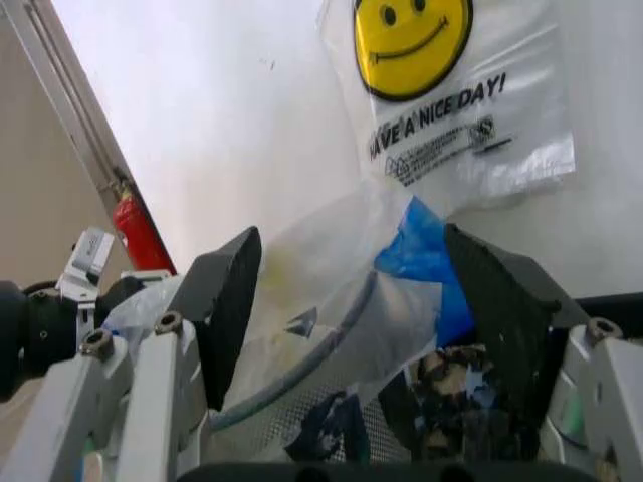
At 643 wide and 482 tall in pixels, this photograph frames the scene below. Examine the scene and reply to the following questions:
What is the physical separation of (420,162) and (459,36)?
12.3 centimetres

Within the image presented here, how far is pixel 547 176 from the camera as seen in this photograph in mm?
387

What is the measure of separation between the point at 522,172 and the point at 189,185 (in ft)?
2.218

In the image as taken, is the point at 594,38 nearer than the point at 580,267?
Yes

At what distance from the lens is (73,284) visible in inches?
10.83

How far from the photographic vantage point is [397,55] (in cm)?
38.3

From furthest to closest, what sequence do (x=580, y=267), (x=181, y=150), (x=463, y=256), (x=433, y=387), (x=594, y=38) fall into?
(x=181, y=150) → (x=433, y=387) → (x=580, y=267) → (x=594, y=38) → (x=463, y=256)

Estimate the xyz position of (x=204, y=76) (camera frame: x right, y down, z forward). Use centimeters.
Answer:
(-22.4, -25.0, 63.1)

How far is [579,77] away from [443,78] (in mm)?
145

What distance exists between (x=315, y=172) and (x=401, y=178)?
0.731 ft

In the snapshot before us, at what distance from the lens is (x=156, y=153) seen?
79.1cm

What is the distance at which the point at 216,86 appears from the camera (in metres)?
0.625

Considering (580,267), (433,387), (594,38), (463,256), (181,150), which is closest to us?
(463,256)

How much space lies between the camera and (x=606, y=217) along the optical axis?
1.298ft

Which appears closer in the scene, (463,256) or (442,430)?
(463,256)

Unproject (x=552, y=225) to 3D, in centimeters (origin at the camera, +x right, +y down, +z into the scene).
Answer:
(30.9, -2.2, 42.7)

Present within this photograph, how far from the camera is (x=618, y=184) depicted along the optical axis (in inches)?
14.89

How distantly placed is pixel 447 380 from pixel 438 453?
0.105 meters

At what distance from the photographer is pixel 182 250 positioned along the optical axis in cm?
88.6

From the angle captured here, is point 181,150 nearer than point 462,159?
No

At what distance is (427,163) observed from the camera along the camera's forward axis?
1.311ft

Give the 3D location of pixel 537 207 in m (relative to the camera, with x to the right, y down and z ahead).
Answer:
(0.290, -0.040, 0.429)

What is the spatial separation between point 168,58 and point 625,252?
0.795 meters
